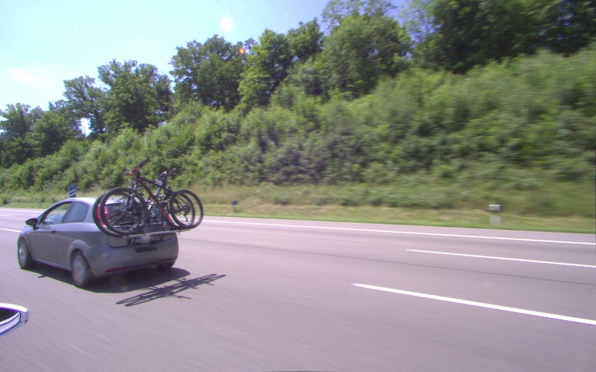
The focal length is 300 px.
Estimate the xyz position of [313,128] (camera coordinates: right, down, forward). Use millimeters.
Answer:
(1427, -5483, 27657)

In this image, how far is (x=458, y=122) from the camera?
21433 millimetres

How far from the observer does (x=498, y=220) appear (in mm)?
15048

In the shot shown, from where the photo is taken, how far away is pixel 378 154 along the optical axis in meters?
22.1

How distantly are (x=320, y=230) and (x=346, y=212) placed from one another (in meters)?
6.80

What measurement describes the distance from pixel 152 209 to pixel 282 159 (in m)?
21.7

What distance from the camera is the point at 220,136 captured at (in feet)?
115

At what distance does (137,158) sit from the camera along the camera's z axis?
4018 cm

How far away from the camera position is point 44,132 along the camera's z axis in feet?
253

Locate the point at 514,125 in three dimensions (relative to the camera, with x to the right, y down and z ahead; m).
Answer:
(13.03, -3.83, 18.36)

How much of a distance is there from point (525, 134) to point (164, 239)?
21.9 metres

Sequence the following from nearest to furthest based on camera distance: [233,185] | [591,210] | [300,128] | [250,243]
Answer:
[250,243], [591,210], [233,185], [300,128]

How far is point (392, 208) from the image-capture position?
729 inches

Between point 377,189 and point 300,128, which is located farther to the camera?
point 300,128

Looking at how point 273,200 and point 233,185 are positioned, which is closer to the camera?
point 273,200

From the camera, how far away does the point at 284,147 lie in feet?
86.8

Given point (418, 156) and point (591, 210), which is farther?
point (418, 156)

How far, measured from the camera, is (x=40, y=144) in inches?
2960

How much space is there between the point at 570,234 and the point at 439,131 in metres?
11.5

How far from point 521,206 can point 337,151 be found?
39.5ft

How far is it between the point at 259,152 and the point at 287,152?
327cm

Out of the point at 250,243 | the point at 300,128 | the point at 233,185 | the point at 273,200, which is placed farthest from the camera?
the point at 300,128

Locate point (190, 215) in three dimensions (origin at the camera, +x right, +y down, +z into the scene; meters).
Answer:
(-1.64, 0.35, 4.65)
